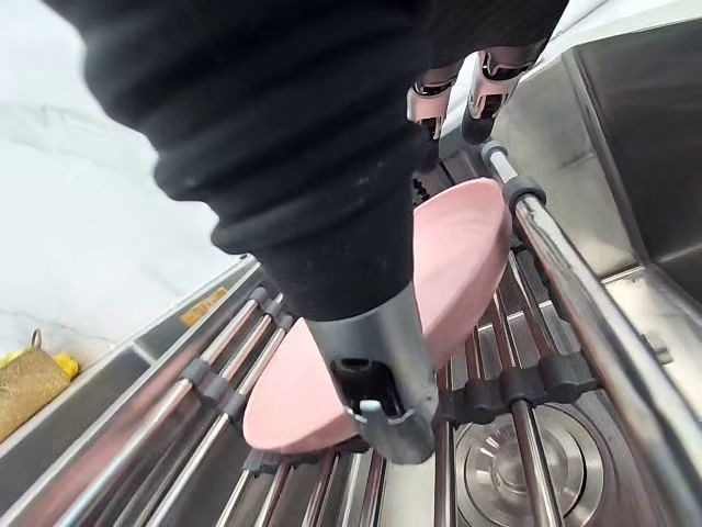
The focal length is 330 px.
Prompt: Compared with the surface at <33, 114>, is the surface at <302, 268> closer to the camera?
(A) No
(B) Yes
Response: B

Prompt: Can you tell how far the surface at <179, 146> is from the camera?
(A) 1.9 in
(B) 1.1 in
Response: A

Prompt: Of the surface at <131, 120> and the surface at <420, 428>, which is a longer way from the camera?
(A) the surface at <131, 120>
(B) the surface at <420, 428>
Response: B

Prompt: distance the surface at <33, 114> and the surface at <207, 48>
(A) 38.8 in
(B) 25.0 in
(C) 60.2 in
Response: B

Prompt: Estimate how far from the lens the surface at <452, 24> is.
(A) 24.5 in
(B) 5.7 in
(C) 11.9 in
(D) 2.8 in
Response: D

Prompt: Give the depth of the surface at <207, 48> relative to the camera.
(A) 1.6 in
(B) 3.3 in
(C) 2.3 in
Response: A

